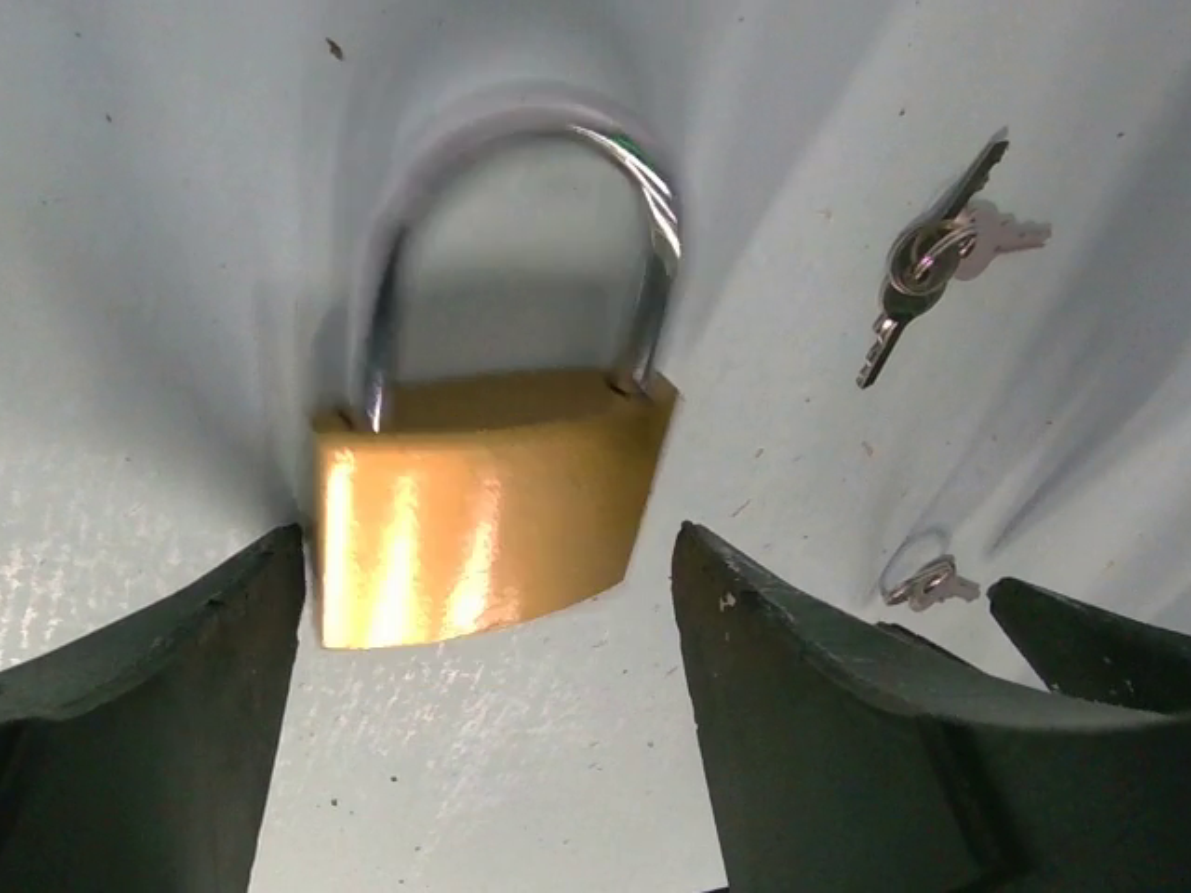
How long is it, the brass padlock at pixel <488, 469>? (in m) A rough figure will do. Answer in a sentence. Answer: Taking its longest dimension, the brass padlock at pixel <488, 469> measures about 0.09 m.
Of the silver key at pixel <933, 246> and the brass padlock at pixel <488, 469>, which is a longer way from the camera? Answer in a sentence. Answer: Of the silver key at pixel <933, 246> and the brass padlock at pixel <488, 469>, the camera is farther from the silver key.
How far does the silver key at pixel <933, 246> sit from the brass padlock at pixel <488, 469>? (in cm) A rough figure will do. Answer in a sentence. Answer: The distance from the brass padlock at pixel <488, 469> to the silver key at pixel <933, 246> is 10 cm.
